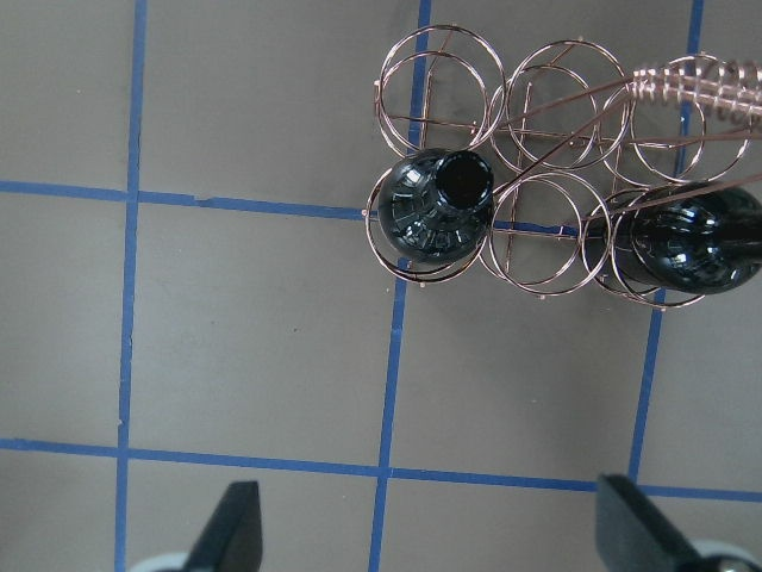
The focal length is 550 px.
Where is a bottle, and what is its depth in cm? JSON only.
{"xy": [435, 196], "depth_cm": 24.6}
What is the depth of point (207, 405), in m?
0.511
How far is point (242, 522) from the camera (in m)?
0.126
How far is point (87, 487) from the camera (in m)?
0.518
